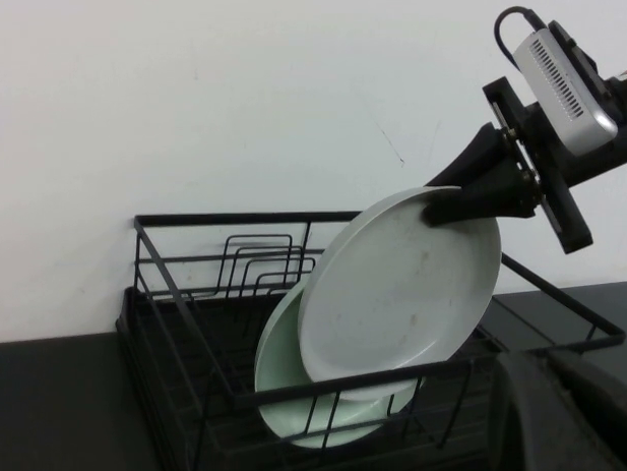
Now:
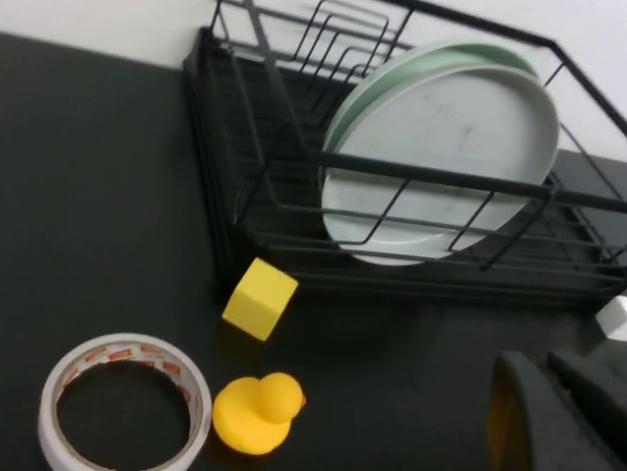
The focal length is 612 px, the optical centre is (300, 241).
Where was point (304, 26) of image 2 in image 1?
[219, 261]
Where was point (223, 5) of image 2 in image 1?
[140, 265]
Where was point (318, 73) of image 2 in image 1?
[242, 295]
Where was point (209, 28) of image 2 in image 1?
[133, 288]
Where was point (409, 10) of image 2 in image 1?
[306, 224]
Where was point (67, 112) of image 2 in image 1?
[9, 409]
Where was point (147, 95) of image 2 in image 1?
[85, 366]
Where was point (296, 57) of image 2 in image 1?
[219, 288]
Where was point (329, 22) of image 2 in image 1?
[240, 253]
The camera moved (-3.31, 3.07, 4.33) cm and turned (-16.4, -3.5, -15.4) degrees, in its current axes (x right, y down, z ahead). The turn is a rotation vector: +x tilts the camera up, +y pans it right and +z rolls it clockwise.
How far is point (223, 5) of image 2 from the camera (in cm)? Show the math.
Same point in image 1: (140, 265)
Lens distortion: small
With the camera's turn undone = (140, 265) rotated by (16.4, 3.5, 15.4) degrees = (197, 49)
Shift in y = 49 - 5 = 44 px
Pixels from centre = 49 - 241 = -192 px
Depth = (focal length × move down - pixels from centre × move ahead) / shift = (612 × 3.07 - (-192) × 4.33) / 44 = (1878.84 - (-831.36)) / 44 = 2710.2 / 44 = 61.6 cm
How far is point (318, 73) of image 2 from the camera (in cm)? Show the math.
Same point in image 1: (242, 295)
Lens distortion: small
With the camera's turn undone = (242, 295) rotated by (16.4, 3.5, 15.4) degrees = (290, 108)
Shift in y = 108 - 73 = 35 px
Pixels from centre = 108 - 241 = -133 px
Depth = (focal length × move down - pixels from centre × move ahead) / shift = (612 × 3.07 - (-133) × 4.33) / 35 = (1878.84 - (-575.89)) / 35 = 2454.73 / 35 = 70.1 cm
